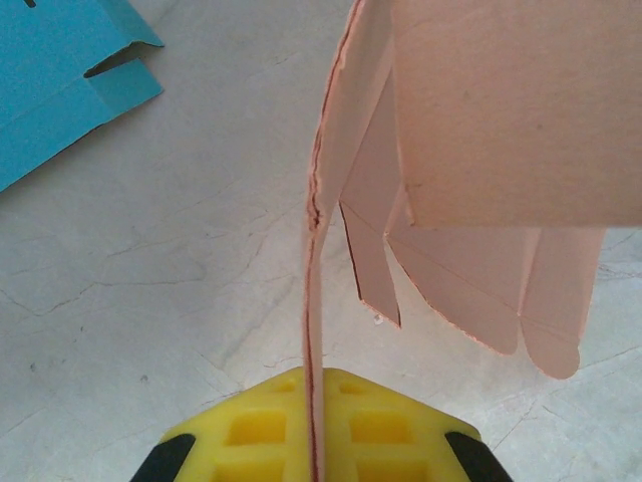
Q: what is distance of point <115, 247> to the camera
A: ~22.5 centimetres
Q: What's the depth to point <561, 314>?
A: ~23.5 centimetres
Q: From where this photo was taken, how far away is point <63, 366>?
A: ~21.6 centimetres
